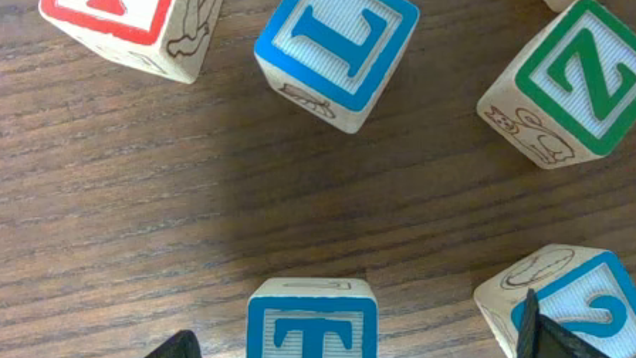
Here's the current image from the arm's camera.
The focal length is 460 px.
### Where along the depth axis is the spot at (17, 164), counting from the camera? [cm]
14.0 centimeters

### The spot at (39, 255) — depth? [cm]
13.8 centimeters

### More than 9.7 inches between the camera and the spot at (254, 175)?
no

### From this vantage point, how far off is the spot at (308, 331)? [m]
0.104 meters

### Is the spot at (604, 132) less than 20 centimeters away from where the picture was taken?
yes

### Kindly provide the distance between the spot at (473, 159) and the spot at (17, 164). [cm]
13.4 centimeters

